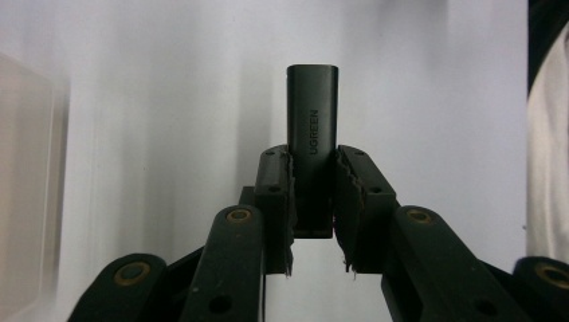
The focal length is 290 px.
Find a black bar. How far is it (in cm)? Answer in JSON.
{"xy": [310, 78], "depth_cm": 8.6}
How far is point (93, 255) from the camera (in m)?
0.17
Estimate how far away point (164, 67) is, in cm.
17.2
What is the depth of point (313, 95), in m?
0.09
